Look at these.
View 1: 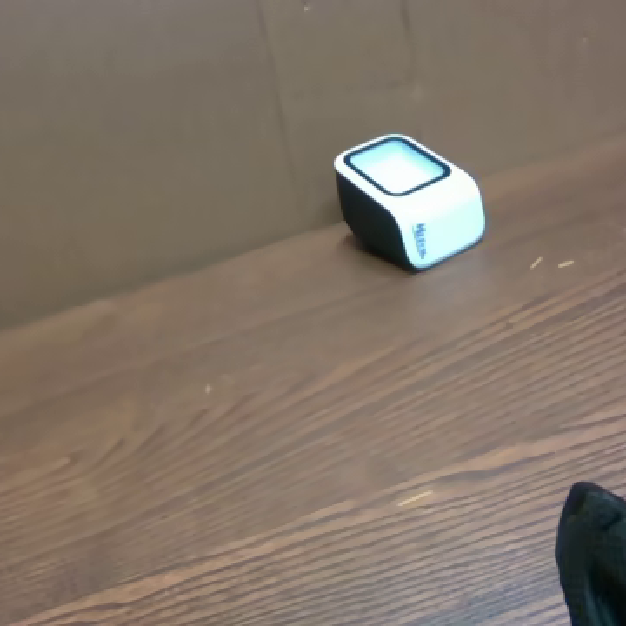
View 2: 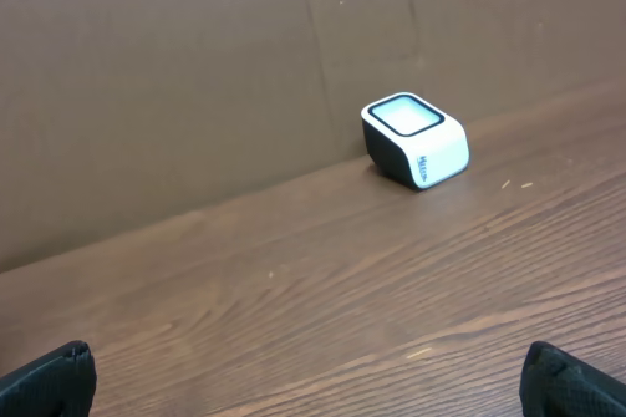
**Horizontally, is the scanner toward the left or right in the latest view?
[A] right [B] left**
A

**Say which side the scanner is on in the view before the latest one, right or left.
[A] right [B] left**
A

